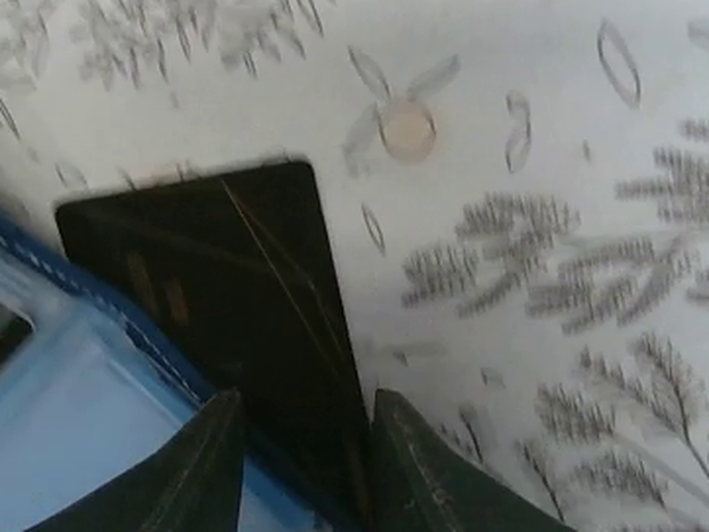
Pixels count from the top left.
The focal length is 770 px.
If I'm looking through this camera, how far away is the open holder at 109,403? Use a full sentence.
The open holder at 109,403 sits 14.7 centimeters from the camera.

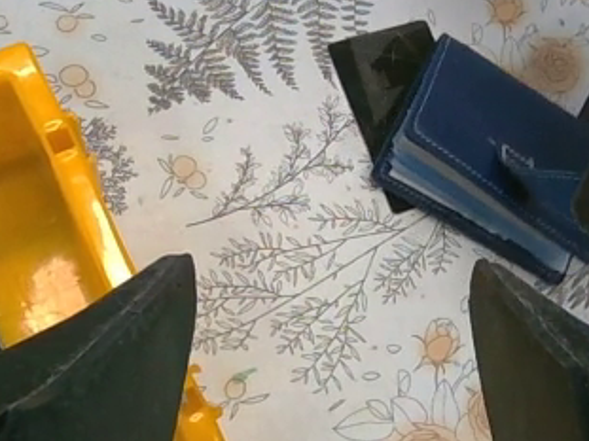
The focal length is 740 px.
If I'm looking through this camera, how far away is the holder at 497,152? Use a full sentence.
The holder at 497,152 sits 31.1 centimeters from the camera.

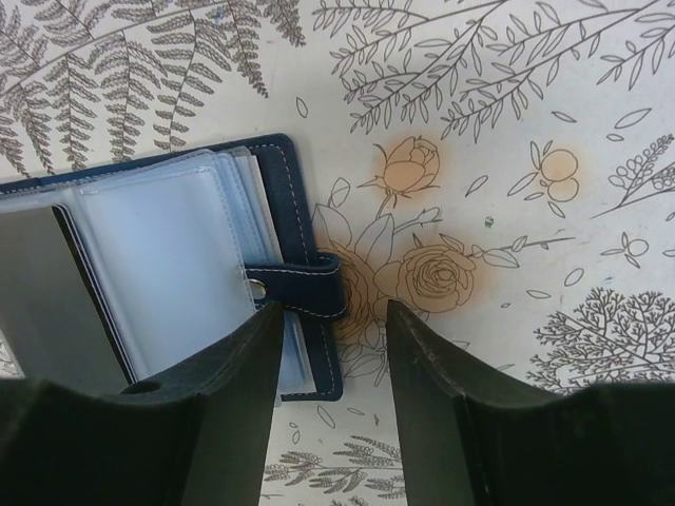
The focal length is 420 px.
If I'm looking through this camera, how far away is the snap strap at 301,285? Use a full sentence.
The snap strap at 301,285 sits 14.3 centimeters from the camera.

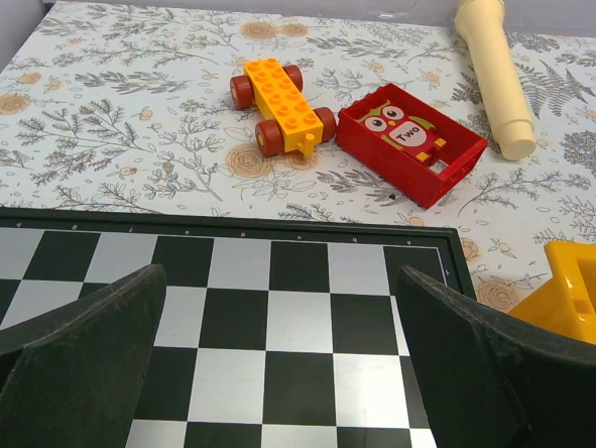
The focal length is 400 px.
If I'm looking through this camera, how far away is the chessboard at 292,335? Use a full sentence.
The chessboard at 292,335 sits 21.2 centimeters from the camera.

